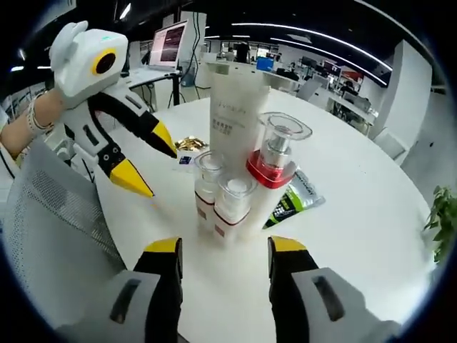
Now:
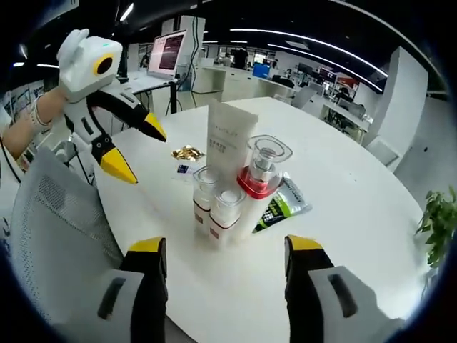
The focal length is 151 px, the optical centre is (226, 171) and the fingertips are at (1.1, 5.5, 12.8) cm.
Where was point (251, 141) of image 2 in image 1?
[263, 116]
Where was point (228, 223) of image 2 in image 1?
[235, 218]
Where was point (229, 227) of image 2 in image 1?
[237, 223]
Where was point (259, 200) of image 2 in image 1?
[273, 190]
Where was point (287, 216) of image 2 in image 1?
[299, 210]
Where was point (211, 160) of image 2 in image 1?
[214, 144]
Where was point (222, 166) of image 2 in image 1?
[228, 150]
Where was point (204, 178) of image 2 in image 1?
[207, 164]
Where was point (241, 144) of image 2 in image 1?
[251, 122]
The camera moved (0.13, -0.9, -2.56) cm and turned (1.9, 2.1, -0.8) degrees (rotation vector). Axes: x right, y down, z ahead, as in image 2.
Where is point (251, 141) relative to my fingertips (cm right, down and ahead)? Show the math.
In image 1: (263, 116)
Lens distortion: small
Corrected for the turn = (263, 116) rotated by (-1.9, -2.1, 0.8) degrees = (258, 123)
Parallax in y = 123 - 141 = -18 px
Pixels from centre = 123 - 171 = -48 px
Depth = (focal length · move down - pixels from centre · move ahead) / parallax = (151 · (-0.9) - (-48) · (-2.56)) / (-18) = (-135.9 - 122.88) / (-18) = -258.78 / (-18) = 14.4 cm
Right of the camera ≈ 2.5 cm
Down from the camera ≈ -3.0 cm
Offset = (right, down, depth) - fingertips = (2.5, -3.0, 14.4) - (1.1, 5.5, 12.8) = (1.4, -8.5, 1.6) cm
Between the fingers? no
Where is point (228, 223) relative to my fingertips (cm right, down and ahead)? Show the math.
In image 1: (235, 218)
Lens distortion: small
Corrected for the turn = (235, 218) rotated by (-1.9, -2.1, 0.8) degrees = (229, 224)
Parallax in x = 229 - 228 = 1 px, too small to triangulate
Depth ≈ 15.3 cm
Right of the camera = (x - centre x) · depth / focal length = (228 - 226) · 15.3 / 151 = 0.2 cm
Down from the camera = (y - centre y) · depth / focal length = (223 - 171) · 15.3 / 151 = 5.3 cm
Offset = (right, down, depth) - fingertips = (0.2, 5.3, 15.3) - (1.1, 5.5, 12.8) = (-0.9, -0.2, 2.5) cm
Between the fingers? no
